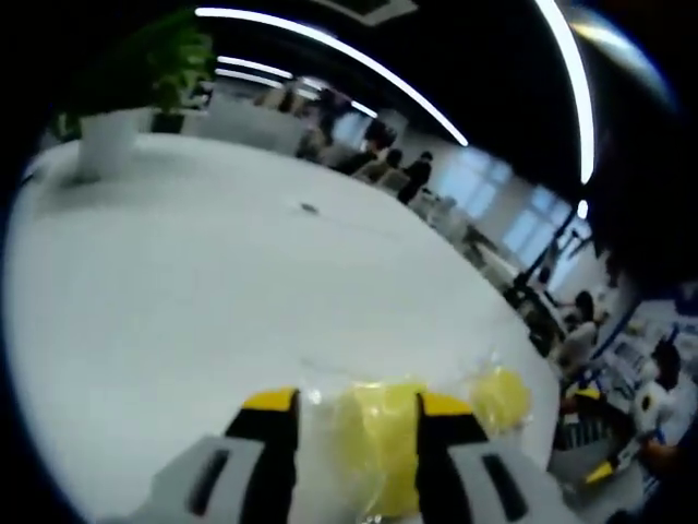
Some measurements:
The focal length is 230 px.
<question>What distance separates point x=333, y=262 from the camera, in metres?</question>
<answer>Somewhere near 0.307 metres.</answer>
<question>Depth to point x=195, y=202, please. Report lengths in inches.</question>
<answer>Roughly 9.9 inches.</answer>
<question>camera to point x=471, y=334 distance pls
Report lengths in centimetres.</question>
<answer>It's about 35.1 centimetres away.</answer>
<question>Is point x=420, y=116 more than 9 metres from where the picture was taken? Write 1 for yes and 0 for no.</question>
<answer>0</answer>
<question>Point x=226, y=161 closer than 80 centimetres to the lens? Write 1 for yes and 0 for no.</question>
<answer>1</answer>
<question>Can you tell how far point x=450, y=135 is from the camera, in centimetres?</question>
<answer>Somewhere near 427.0 centimetres.</answer>
